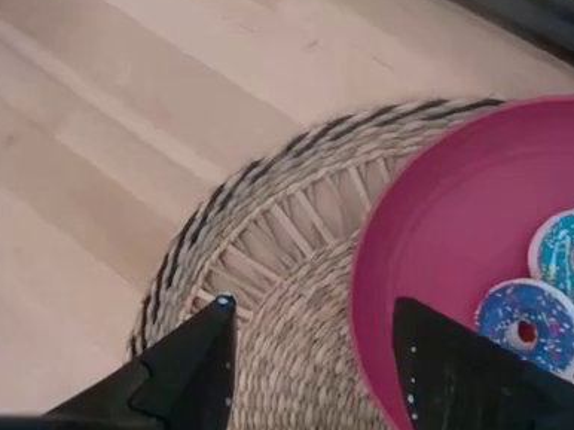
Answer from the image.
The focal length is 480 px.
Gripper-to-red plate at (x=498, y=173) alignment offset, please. right 10.3 cm / up 0.5 cm
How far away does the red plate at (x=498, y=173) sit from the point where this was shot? 24.1 cm
